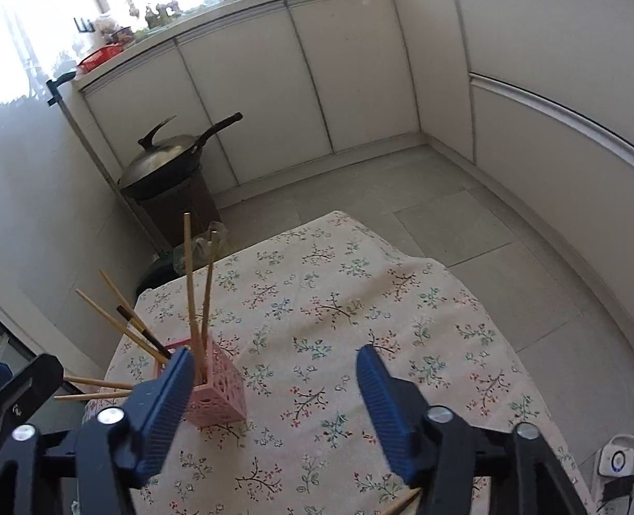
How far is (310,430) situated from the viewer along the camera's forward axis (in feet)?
1.075

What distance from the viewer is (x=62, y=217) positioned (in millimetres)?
651

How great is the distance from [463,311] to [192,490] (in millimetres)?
412

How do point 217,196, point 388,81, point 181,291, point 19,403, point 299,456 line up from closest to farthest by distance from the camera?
point 19,403 < point 299,456 < point 181,291 < point 388,81 < point 217,196

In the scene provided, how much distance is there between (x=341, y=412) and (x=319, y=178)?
112.4 cm

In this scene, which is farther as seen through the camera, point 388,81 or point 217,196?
point 217,196

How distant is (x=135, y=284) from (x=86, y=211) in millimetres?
310

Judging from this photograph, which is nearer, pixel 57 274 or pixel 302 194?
pixel 57 274

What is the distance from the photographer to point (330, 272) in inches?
19.70

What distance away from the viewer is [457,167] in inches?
45.64

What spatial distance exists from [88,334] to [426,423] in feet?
2.749

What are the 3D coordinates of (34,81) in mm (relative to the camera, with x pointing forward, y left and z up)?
(563, 822, 563)

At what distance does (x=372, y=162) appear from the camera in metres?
1.334

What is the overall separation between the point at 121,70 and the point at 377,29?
37.52 inches

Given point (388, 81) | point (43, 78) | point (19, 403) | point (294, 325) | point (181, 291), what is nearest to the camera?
point (19, 403)

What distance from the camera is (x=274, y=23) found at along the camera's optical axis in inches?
35.19

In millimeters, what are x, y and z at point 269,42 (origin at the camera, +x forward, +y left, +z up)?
(936, 143, 764)

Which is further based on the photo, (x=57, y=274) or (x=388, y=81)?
(x=388, y=81)

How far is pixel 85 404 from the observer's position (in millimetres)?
436

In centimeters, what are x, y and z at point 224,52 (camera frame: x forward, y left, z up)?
(92.1, 29.8, 72.9)

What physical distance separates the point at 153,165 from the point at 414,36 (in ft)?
3.324

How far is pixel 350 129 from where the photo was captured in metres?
1.227

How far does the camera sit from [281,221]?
115.9 cm
